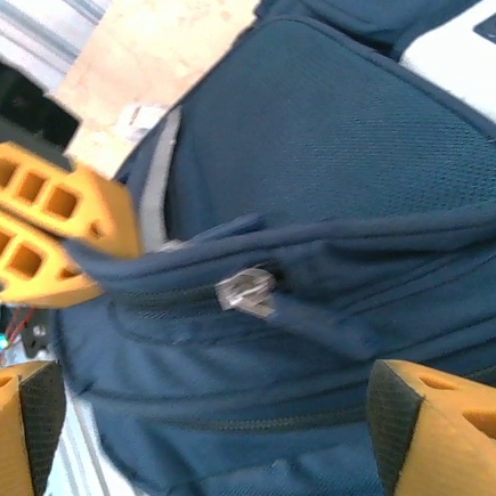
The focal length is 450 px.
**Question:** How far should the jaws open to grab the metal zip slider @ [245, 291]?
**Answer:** 1.4 centimetres, roughly.

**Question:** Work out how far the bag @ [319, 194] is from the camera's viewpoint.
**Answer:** That's 17.1 centimetres.

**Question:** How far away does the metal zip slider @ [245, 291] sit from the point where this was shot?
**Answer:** The camera is 11.3 centimetres from the metal zip slider @ [245, 291].

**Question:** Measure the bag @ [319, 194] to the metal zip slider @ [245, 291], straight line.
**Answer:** About 7.2 centimetres, straight-line.

